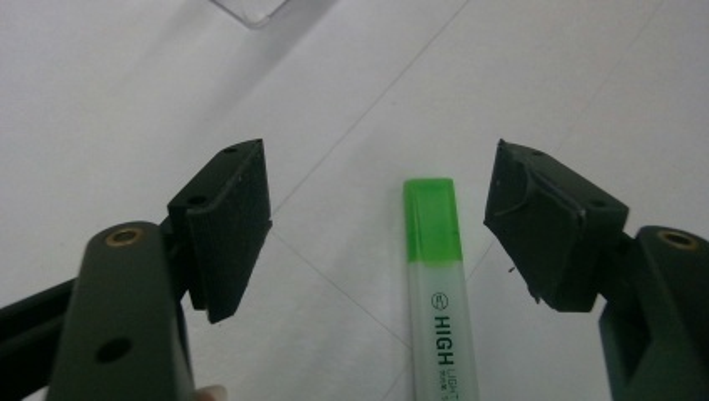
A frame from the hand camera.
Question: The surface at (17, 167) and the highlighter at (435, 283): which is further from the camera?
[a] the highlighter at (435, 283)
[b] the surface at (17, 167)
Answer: b

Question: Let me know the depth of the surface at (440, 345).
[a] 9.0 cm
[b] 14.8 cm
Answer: b

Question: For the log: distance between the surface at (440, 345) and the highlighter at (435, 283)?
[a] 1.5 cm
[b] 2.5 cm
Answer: b

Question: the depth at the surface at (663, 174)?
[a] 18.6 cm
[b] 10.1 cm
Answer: a

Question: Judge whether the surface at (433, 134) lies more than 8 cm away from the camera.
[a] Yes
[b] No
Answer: a

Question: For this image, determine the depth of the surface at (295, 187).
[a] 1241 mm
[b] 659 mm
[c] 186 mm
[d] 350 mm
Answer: c

